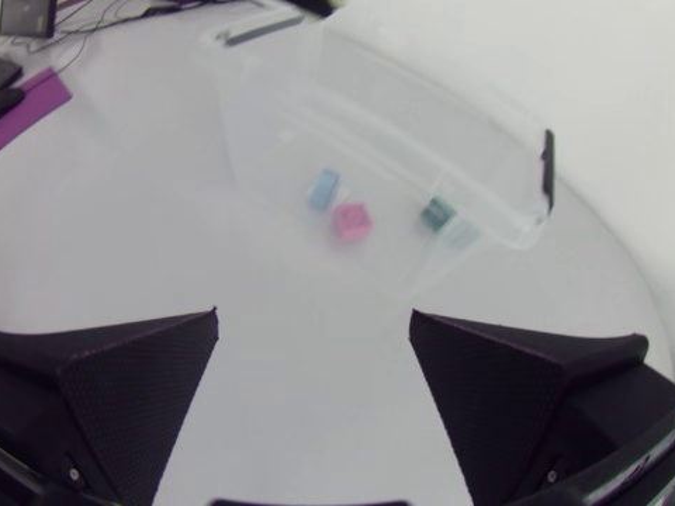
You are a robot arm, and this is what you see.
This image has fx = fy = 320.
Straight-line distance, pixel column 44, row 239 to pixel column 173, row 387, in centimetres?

34.7 centimetres

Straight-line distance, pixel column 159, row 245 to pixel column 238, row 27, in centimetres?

22.5 centimetres

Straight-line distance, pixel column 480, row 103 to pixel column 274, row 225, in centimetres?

50.4 centimetres

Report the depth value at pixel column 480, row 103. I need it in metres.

0.554 metres

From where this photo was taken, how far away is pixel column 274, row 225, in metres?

0.329 metres

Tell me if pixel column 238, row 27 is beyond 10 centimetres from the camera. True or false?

true

